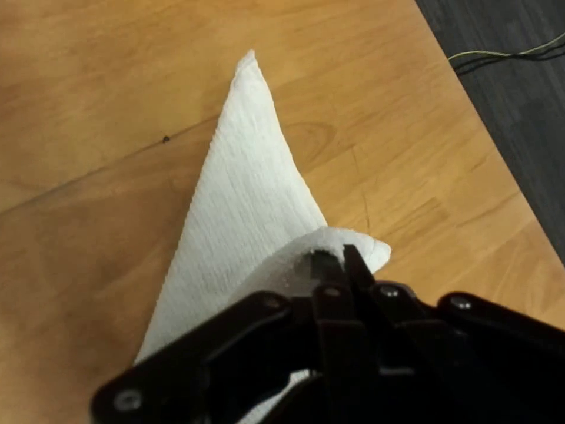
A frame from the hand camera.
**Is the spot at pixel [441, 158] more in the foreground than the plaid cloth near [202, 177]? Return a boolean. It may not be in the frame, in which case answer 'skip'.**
skip

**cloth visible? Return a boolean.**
true

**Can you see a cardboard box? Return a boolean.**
false

